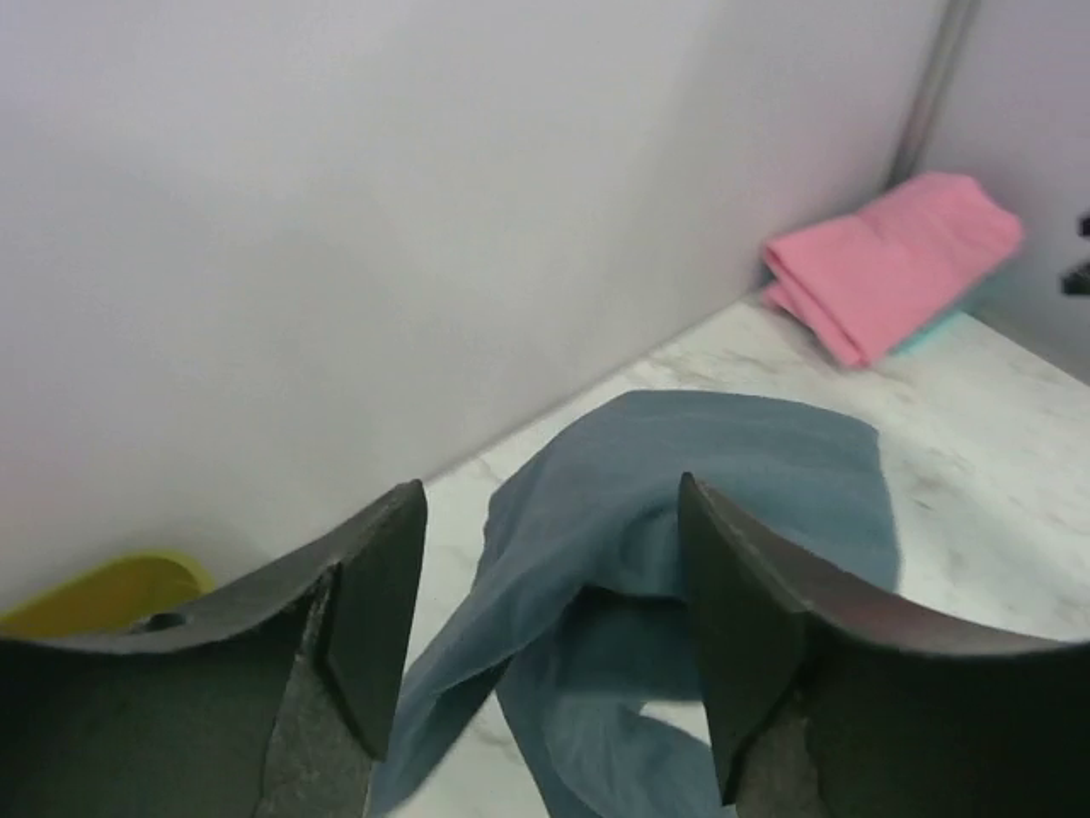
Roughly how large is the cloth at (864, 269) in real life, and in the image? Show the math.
Actual size ≈ 26.4 cm
Endpoints: (799, 318), (979, 186)
Apparent size = √((979 - 799)² + (318 - 186)²) = 223 px
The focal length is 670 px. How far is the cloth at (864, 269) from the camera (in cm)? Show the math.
Depth = focal length × actual size / apparent size = 670 × 26.4 / 223 = 79.3 cm
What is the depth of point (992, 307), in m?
0.859
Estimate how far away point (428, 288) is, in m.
0.589
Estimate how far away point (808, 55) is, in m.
0.671
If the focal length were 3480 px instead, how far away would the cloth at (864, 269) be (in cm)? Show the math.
Depth = focal length × actual size / apparent size = 3480 × 26.4 / 223 = 412.0 cm
